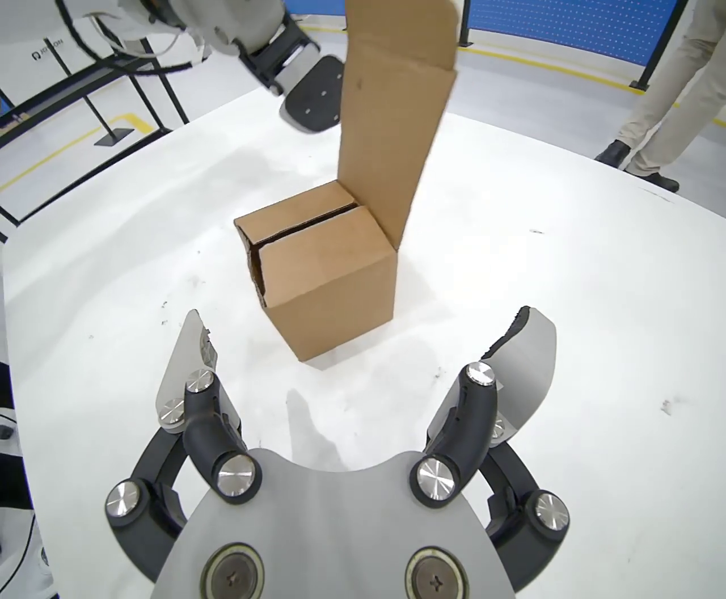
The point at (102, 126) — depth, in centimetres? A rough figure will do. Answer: about 237cm
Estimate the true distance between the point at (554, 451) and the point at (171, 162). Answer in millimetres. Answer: about 549mm
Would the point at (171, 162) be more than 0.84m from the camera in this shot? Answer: no
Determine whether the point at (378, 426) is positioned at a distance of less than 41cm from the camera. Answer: yes
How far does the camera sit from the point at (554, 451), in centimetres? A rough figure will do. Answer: about 15cm
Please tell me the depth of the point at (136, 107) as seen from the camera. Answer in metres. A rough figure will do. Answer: about 2.48m
